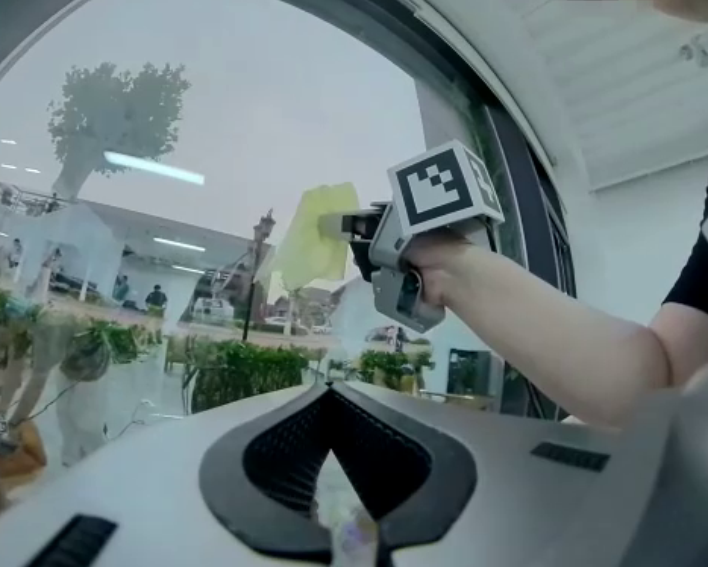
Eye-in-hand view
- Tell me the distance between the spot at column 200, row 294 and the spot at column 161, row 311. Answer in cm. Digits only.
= 9.0
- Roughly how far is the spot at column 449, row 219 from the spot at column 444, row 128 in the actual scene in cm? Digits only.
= 113.3
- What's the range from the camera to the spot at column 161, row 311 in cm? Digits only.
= 36.5
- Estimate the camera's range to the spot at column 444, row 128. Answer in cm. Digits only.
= 96.3
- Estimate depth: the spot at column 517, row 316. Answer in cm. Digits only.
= 17.1
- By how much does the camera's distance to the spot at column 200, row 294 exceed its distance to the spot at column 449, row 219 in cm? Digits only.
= 24.6
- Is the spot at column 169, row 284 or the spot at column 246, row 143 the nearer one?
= spot at column 169, row 284
